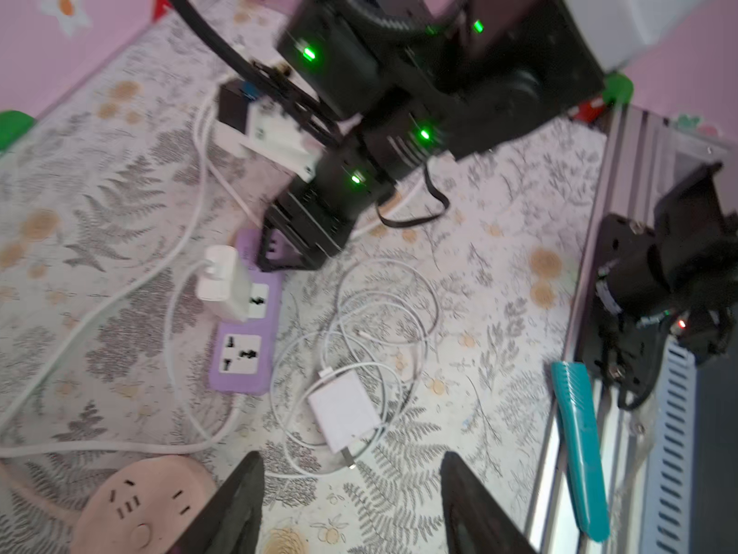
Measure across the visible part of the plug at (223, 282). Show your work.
True span ≈ 5.9 cm
Edge pixels: (220, 317), (228, 245)
Span in the image = sqrt((228 - 220)^2 + (317 - 245)^2) = 72 px
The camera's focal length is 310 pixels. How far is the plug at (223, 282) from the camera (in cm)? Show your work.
Distance from the camera = focal length * true span / span in the image = 310 * 5.9 / 72 = 25.4 cm
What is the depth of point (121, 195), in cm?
37.5
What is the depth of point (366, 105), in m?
0.177
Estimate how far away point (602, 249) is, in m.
0.368
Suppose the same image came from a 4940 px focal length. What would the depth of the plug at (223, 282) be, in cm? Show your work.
Distance from the camera = focal length * true span / span in the image = 4940 * 5.9 / 72 = 404.8 cm
